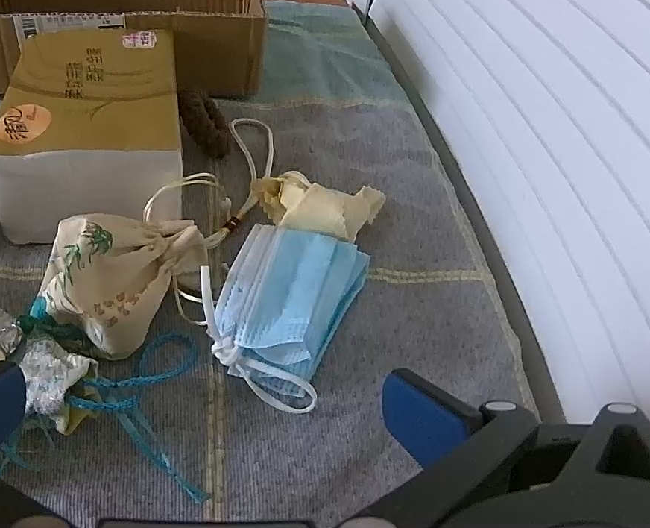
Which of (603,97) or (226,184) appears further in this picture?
(226,184)

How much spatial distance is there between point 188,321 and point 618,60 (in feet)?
0.776

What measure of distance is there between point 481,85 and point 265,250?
7.94 inches

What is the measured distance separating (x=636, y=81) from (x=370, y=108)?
0.206 meters

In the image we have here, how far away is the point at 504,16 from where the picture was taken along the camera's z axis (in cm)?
31.2

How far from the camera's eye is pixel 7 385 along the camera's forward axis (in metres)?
0.104

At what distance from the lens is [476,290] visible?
296 mm

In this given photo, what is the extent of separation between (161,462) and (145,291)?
0.071 metres

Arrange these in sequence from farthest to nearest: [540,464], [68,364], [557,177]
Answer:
[557,177]
[68,364]
[540,464]

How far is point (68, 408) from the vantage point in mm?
184

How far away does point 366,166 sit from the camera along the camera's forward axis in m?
0.338

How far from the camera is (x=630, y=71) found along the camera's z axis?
0.703ft

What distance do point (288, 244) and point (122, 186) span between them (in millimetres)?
82

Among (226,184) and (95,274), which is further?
(226,184)

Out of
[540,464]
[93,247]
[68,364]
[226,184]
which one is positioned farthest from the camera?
[226,184]

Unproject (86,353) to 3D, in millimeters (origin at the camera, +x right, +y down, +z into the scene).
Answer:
(-102, 40, 223)

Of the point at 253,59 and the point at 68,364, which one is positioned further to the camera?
the point at 253,59

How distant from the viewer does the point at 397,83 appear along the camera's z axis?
43.0cm

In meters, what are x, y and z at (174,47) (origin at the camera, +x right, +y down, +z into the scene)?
(-0.093, -0.140, 0.331)

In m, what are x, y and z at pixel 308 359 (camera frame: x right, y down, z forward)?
(-0.006, 0.037, 0.216)

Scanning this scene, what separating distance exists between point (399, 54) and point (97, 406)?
41.3cm

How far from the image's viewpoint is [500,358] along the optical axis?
10.57 inches

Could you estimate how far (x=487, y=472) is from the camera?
73mm
